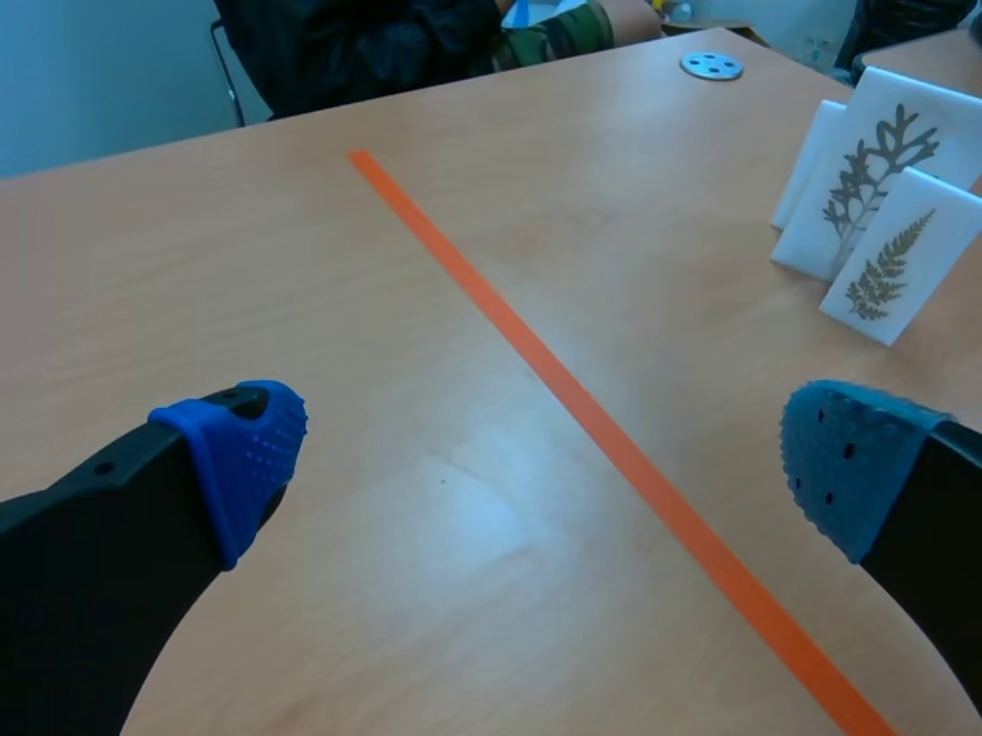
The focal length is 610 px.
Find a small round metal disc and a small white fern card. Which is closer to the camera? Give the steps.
Small round metal disc: at (708, 65), depth ≈ 68.2 cm
Small white fern card: at (929, 221), depth ≈ 36.2 cm
Depths: 36.2 < 68.2
Closer to the camera: small white fern card
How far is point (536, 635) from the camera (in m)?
0.278
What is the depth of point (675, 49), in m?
0.709
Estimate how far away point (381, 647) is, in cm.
27.2
